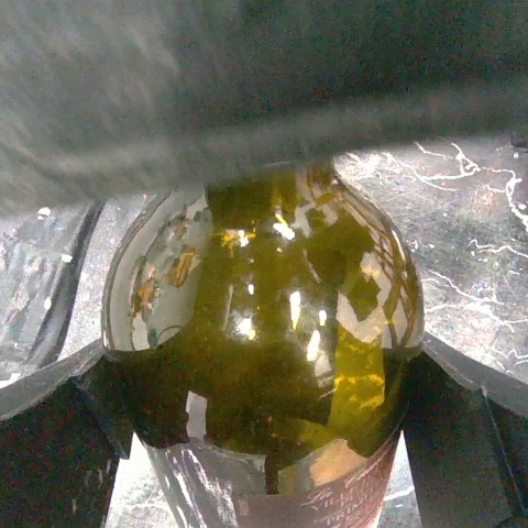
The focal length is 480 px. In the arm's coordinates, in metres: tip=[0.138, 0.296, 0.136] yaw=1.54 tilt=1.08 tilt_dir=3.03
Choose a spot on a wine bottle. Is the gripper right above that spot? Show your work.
Wine bottle: at (264, 288)
Where the gripper would land: (270, 329)
Gap right in the image: about -0.011 m
Gap up in the image: about 0.003 m
Image right, in the arm's axes = (cos(yaw), sin(yaw)) = (cos(1.54), sin(1.54)) = (0.031, 1.000)
Image up, in the arm's axes = (-sin(yaw), cos(yaw)) = (-1.000, 0.031)
Move = gap right * image right + gap up * image up = -0.011 * (0.031, 1.000) + 0.003 * (-1.000, 0.031) = (-0.003, -0.011) m
Goal = tip + move = (0.138, 0.296) + (-0.003, -0.011) = (0.135, 0.285) m
Distance to move = sqrt((-0.003)^2 + (-0.011)^2) = 0.011 m
Lined up (within 0.02 m)? 0.011 < 0.02, so yes
